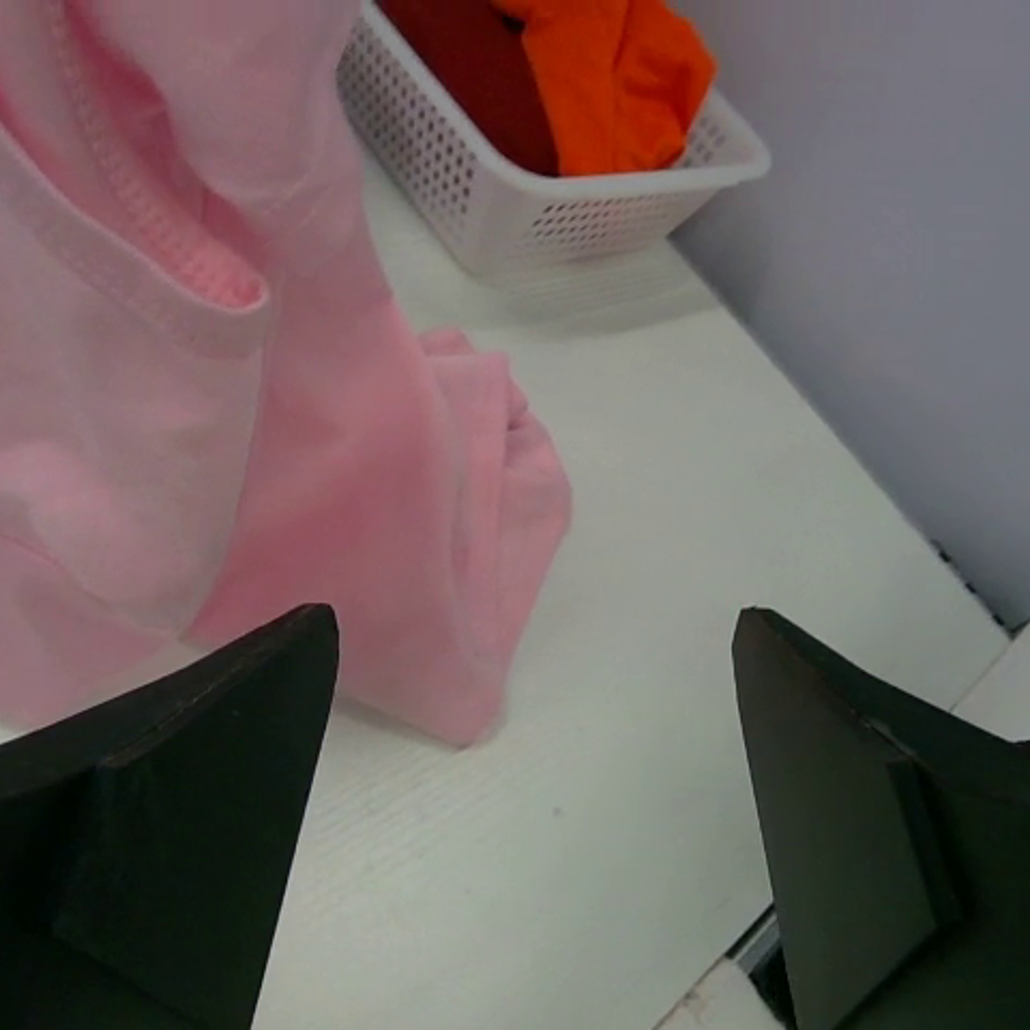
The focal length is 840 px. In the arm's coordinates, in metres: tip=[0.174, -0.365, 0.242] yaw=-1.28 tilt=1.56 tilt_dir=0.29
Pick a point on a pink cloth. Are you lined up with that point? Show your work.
Pink cloth: at (172, 419)
Where the gripper would land if it went straight down: (288, 915)
Error right in the image ≈ -0.075 m
Error up in the image ≈ 0.070 m
Image right, in the arm's axes = (cos(yaw), sin(yaw)) = (cos(-1.28), sin(-1.28)) = (0.287, -0.958)
Image up, in the arm's axes = (-sin(yaw), cos(yaw)) = (0.958, 0.287)
Move = error right × image right + error up × image up = -0.075 × (0.287, -0.958) + 0.070 × (0.958, 0.287) = (0.046, 0.092) m
Goal = tip + move = (0.174, -0.365) + (0.046, 0.092) = (0.220, -0.273) m
Distance to move = √(0.046² + 0.092²) = 0.103 m
Lined up (within 0.02 m)? 0.103 ≥ 0.02, so no
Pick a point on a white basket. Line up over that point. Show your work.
White basket: at (501, 215)
Where the gripper would land if it went straight down: (288, 915)
Error right in the image ≈ 0.031 m
Error up in the image ≈ 0.372 m
Image right, in the arm's axes = (cos(yaw), sin(yaw)) = (cos(-1.28), sin(-1.28)) = (0.287, -0.958)
Image up, in the arm's axes = (-sin(yaw), cos(yaw)) = (0.958, 0.287)
Move = error right × image right + error up × image up = 0.031 × (0.287, -0.958) + 0.372 × (0.958, 0.287) = (0.365, 0.077) m
Goal = tip + move = (0.174, -0.365) + (0.365, 0.077) = (0.539, -0.288) m
Distance to move = √(0.365² + 0.077²) = 0.373 m
Lined up before moving (within 0.02 m)? 0.373 ≥ 0.02, so no
